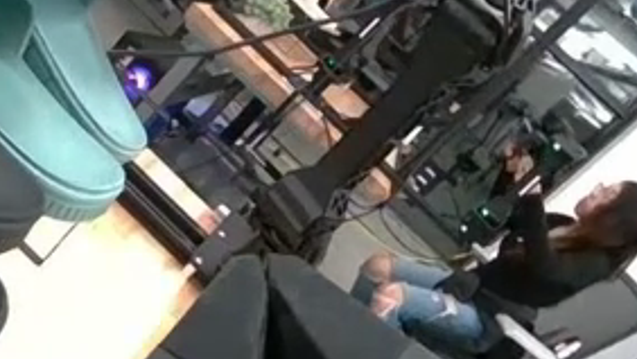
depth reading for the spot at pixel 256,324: 8.0 centimetres.
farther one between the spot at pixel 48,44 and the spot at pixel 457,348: The spot at pixel 457,348.
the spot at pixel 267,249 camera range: 82.1 centimetres.
